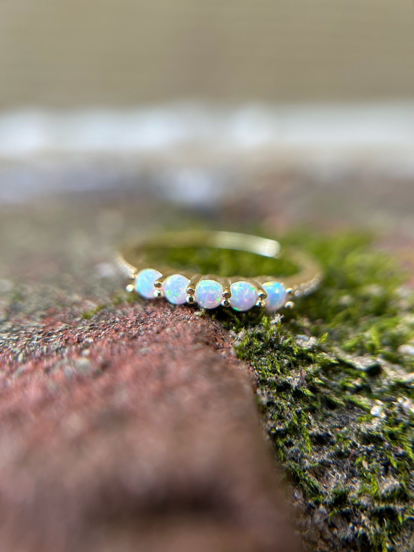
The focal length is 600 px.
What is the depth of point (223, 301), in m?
0.046
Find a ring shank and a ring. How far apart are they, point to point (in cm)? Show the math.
Ring shank: at (227, 242), depth ≈ 6.6 cm
Ring: at (214, 282), depth ≈ 4.7 cm
Difference in the image plane ≈ 0.4 cm
Depth difference = 6.6 − 4.7 = 1.9 cm
Total distance = √(difference in the image plane² + depth difference²) = √(0.4² + 1.9²) = 1.9 cm
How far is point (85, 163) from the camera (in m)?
0.084
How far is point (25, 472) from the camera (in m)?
0.034
